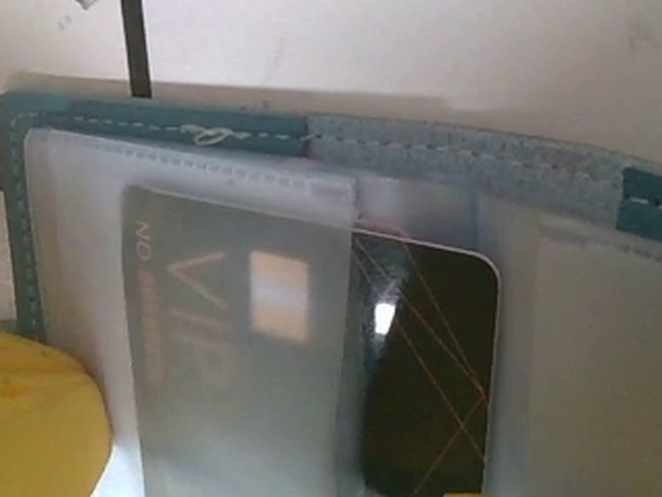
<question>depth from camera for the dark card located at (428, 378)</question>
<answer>3.8 in</answer>
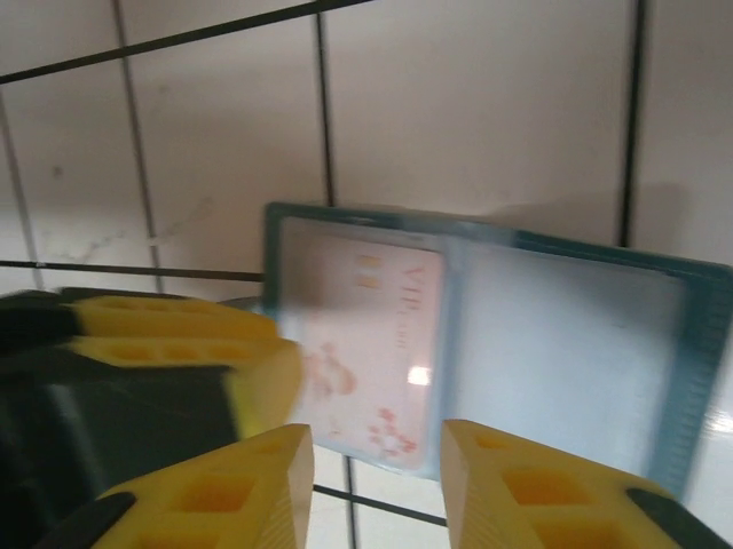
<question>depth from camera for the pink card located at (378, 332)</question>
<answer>6.6 in</answer>
